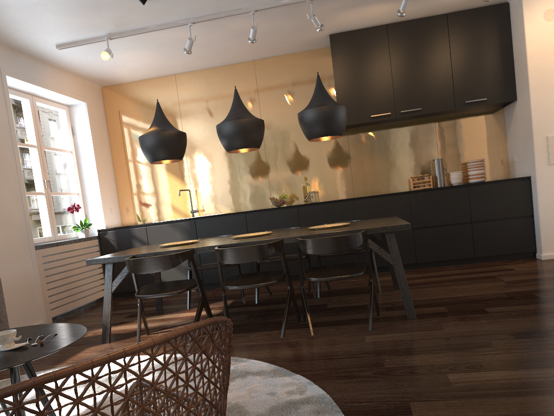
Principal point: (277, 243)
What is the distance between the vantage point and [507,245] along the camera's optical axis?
5225 millimetres

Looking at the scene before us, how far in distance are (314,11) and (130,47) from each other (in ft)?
6.59

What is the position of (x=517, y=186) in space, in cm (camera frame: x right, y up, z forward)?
(259, 62, 515)

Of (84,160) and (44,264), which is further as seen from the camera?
(84,160)

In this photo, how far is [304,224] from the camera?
218 inches

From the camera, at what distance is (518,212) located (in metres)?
5.17

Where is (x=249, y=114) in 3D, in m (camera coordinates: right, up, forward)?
(-0.23, 1.07, 3.96)

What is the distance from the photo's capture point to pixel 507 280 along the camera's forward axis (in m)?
4.28

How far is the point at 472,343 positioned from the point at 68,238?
481 cm

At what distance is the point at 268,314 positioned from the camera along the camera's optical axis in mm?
4088

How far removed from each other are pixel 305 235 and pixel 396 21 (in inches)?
129

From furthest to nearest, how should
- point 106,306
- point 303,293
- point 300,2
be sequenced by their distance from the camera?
point 300,2 → point 106,306 → point 303,293

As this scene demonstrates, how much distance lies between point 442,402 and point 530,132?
3.98 metres

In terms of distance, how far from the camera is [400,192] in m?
5.57

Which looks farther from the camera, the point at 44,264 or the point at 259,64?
the point at 259,64

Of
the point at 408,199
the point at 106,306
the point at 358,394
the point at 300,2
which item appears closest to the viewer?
the point at 358,394

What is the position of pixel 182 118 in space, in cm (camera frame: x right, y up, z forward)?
(-126, 167, 636)

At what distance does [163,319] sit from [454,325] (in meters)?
2.57

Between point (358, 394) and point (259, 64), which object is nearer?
point (358, 394)

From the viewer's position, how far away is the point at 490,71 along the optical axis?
5286mm

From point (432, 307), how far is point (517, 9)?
137 inches

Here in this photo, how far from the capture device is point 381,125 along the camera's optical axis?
19.6 feet

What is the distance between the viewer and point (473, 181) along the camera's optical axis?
562cm
